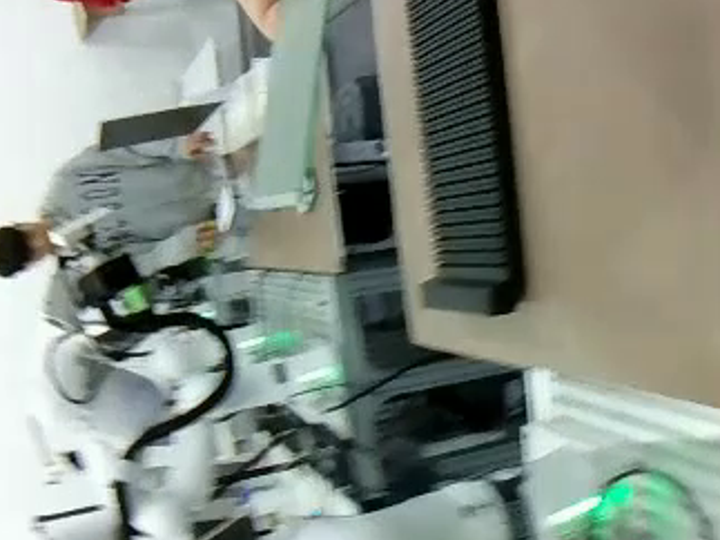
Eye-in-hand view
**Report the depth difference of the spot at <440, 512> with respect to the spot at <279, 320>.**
-5.2 ft

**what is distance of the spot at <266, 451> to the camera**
8.3 ft

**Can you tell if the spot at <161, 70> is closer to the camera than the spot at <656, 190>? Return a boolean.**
False

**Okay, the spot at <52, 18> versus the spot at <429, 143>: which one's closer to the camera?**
The spot at <429, 143>

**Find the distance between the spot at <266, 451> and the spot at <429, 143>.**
5.8 ft

